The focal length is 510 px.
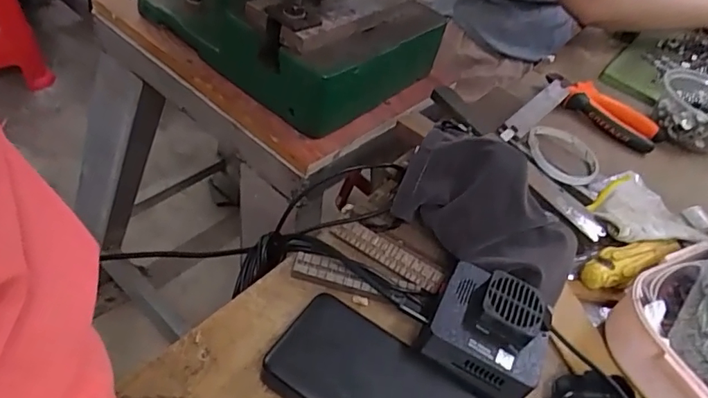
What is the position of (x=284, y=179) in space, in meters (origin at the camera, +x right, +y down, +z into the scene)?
(-0.076, -0.022, 0.562)

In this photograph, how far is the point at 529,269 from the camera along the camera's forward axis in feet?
1.222

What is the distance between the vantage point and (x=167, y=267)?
119.6 cm

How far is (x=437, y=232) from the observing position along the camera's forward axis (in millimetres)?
413

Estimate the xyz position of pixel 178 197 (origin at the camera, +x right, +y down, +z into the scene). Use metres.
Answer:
(-0.464, -0.005, 1.355)

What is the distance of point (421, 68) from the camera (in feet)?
2.124

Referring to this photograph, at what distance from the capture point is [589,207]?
19.39 inches

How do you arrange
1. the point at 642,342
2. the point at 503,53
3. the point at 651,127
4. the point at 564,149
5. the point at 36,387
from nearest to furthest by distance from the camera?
the point at 36,387 < the point at 642,342 < the point at 564,149 < the point at 651,127 < the point at 503,53

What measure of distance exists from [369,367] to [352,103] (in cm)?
31.7

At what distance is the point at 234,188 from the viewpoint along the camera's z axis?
1.388 m

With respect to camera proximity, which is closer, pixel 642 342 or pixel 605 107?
pixel 642 342

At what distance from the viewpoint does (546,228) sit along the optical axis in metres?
0.403

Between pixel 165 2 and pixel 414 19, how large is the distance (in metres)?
0.315

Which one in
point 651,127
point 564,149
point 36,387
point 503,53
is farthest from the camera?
point 503,53

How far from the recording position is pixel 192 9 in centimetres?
62.3

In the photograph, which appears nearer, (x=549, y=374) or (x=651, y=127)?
(x=549, y=374)

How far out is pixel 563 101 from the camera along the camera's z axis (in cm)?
61.7

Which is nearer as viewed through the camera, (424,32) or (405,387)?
(405,387)

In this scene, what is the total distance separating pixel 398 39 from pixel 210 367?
394 millimetres

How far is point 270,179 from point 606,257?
34.8cm

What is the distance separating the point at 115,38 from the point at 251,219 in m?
0.302

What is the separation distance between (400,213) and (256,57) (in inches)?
10.09

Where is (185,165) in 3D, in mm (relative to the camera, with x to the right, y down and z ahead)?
(-518, -103, 1575)
